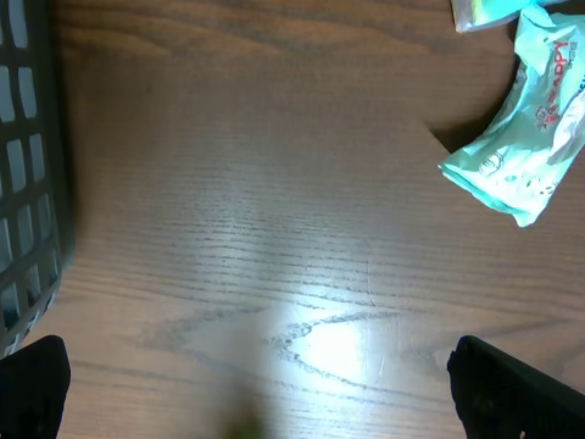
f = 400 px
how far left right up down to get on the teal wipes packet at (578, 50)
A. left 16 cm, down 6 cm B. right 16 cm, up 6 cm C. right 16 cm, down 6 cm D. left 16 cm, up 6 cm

B

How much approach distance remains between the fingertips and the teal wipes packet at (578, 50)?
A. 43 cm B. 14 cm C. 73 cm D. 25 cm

B

